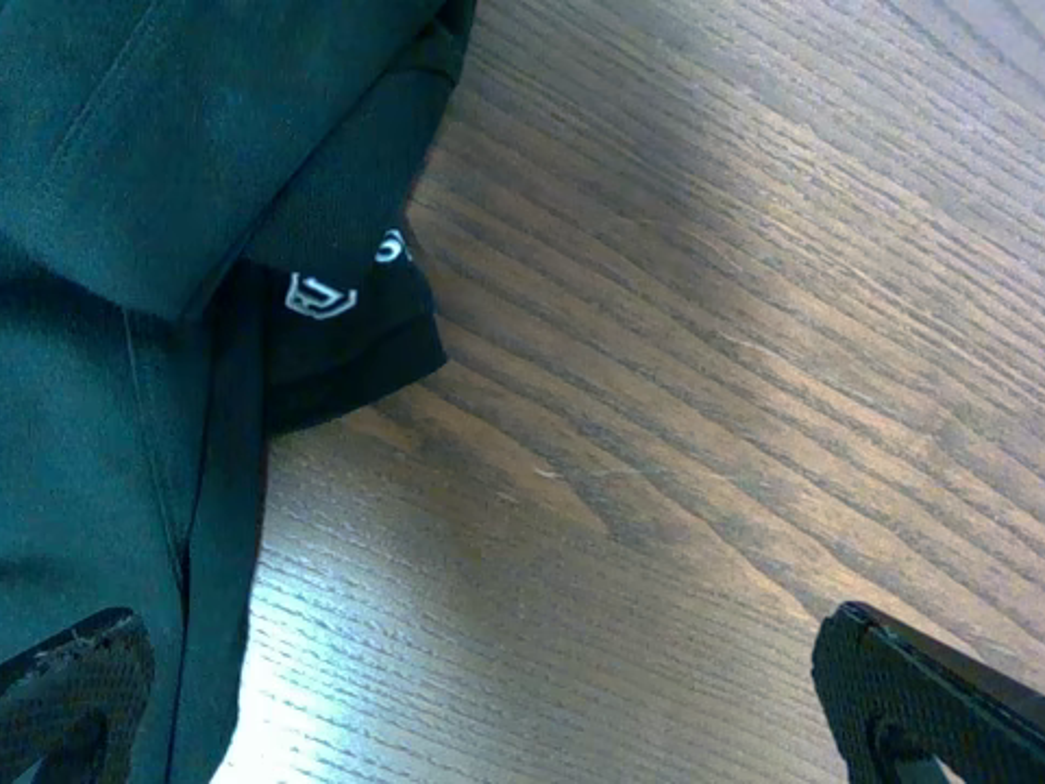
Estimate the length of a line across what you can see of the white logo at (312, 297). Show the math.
Actual span ≈ 1.6 cm
Endpoints: (287, 290), (348, 308)
Apparent span = √((348 - 287)² + (308 - 290)²) = 64 px
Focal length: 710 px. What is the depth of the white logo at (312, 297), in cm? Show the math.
Depth = focal length · actual span / apparent span = 710 · 1.6 / 64 = 17.8 cm
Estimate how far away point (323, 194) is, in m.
0.17
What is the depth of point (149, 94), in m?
0.15
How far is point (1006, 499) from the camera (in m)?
0.23
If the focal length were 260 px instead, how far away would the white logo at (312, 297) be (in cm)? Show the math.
Depth = focal length · actual span / apparent span = 260 · 1.6 / 64 = 6.5 cm
